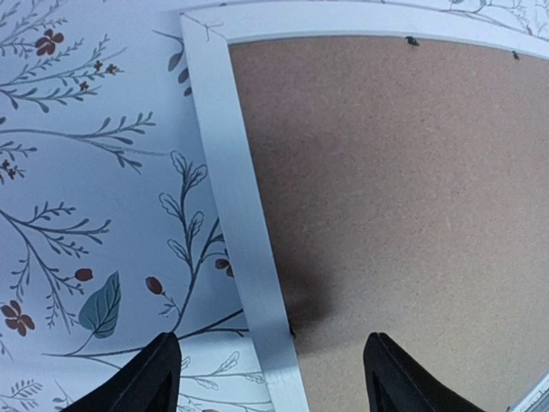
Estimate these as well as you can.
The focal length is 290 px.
Q1. How far from the tips of my gripper is the brown backing board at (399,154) in centimeters? No need to be exact. Don't use digits.
A1. nine centimetres

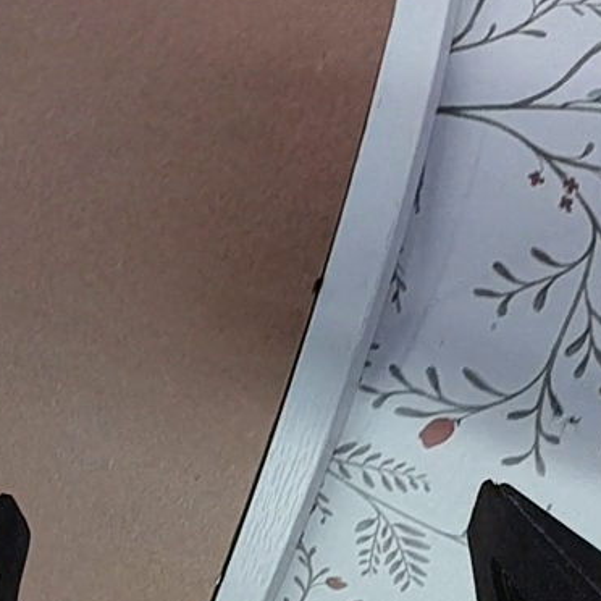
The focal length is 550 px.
Q2. How far from the tips of my gripper is the brown backing board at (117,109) in centimeters? No need to be exact. Don't use digits.
A2. fourteen centimetres

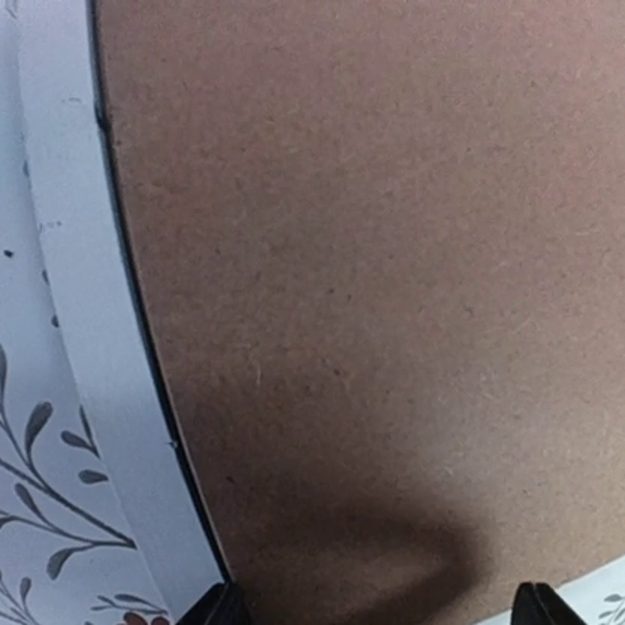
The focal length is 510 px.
Q3. How far from the tips of my gripper is the brown backing board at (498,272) in centimeters? No need to be exact. Don't use digits.
A3. seven centimetres

